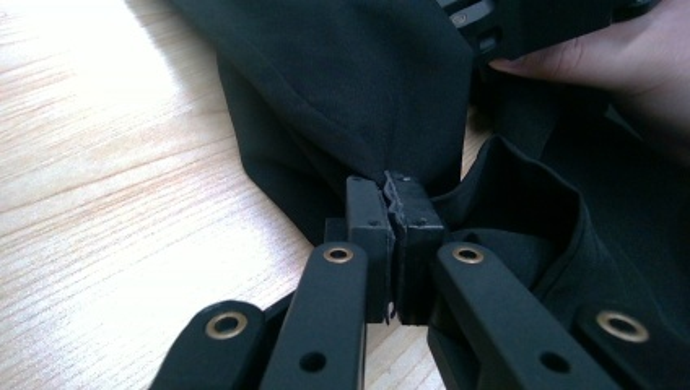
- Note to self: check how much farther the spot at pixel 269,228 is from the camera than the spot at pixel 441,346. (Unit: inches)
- 2.6 inches
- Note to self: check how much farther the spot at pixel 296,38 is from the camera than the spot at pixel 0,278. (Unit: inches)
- 1.3 inches
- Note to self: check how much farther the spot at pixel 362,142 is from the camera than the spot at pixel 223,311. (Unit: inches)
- 2.5 inches
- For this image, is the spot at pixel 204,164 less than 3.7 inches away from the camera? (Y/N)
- N
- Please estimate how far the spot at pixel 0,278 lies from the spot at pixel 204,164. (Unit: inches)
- 2.8 inches
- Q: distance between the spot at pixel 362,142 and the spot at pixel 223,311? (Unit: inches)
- 3.1 inches
